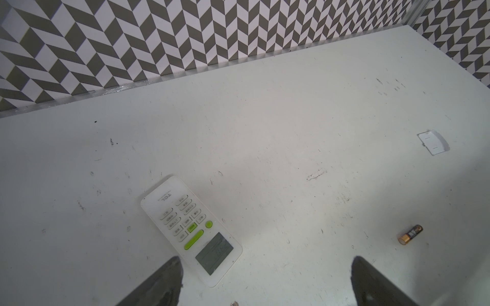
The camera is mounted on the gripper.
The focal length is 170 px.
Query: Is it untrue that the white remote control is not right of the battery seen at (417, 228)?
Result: no
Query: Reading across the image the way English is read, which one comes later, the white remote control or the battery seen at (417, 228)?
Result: the battery
